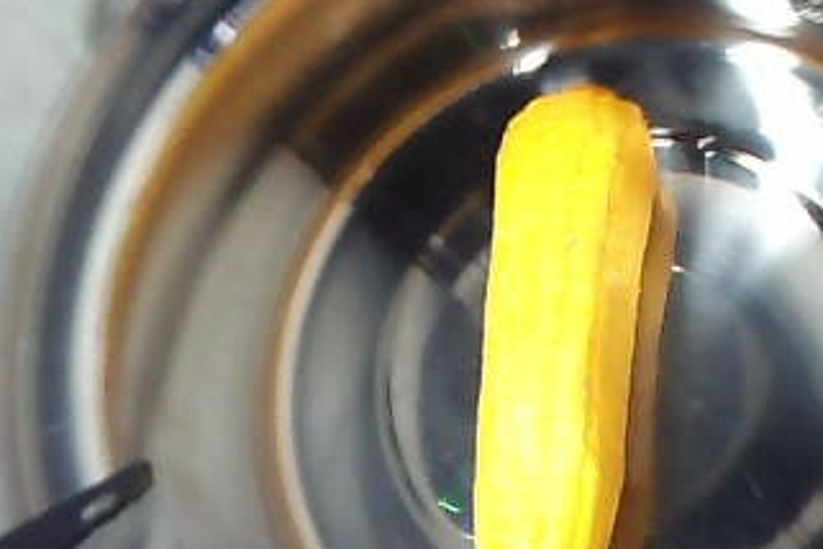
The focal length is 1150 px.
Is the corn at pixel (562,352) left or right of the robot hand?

Right.

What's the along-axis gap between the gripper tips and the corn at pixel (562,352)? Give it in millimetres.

Approx. 125 mm.

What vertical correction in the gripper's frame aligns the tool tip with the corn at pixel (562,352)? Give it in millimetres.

Down by 42 mm.

